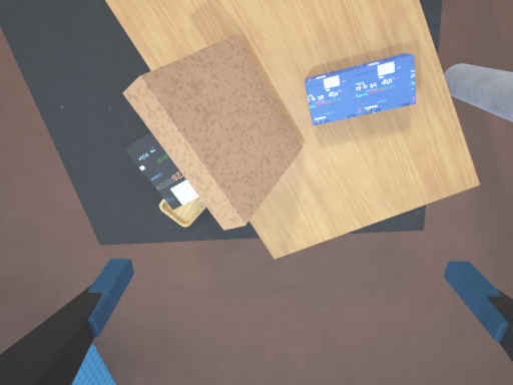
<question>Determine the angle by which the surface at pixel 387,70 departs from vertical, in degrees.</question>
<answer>90</answer>
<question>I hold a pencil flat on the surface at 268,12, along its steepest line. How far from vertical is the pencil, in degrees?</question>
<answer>90</answer>
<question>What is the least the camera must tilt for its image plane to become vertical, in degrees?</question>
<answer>62</answer>
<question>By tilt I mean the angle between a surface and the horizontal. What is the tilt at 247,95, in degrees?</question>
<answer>69</answer>
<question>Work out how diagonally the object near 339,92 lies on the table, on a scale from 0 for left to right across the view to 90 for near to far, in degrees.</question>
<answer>15</answer>
